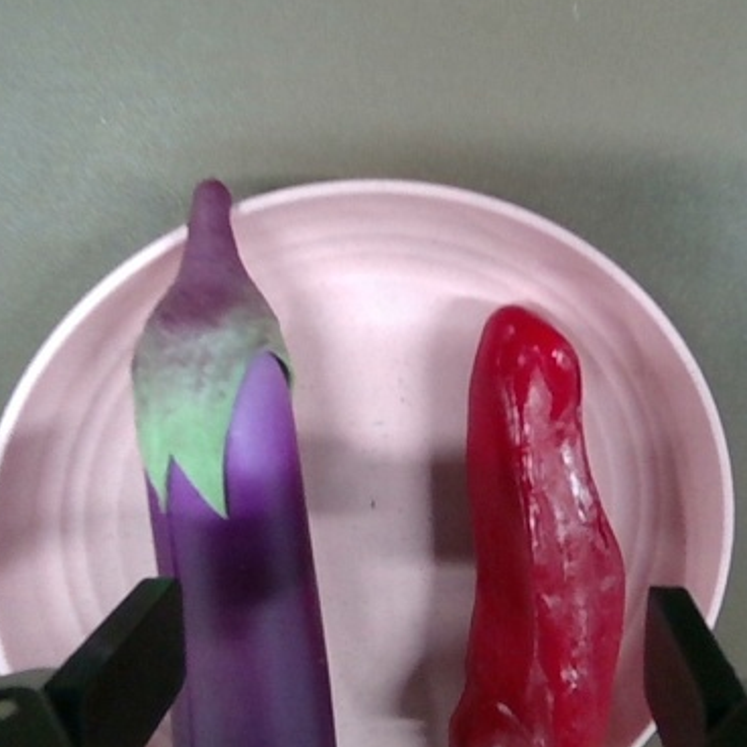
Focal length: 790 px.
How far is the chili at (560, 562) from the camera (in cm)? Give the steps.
Actual span ≈ 3.9 cm
Opposite edges: (475, 557), (623, 566)
Span in the image = sqrt((623 - 475)^2 + (566 - 557)^2) = 148 px
Distance = focal length * actual span / span in the image = 790 * 3.9 / 148 = 20.8 cm
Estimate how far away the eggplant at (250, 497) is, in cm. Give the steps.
Actual span ≈ 3.3 cm
Opposite edges: (151, 509), (304, 492)
Span in the image = sqrt((304 - 151)^2 + (509 - 492)^2) = 154 px
Distance = focal length * actual span / span in the image = 790 * 3.3 / 154 = 16.9 cm
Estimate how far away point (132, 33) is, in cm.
19.9
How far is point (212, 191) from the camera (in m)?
0.177
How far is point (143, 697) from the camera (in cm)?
13.2
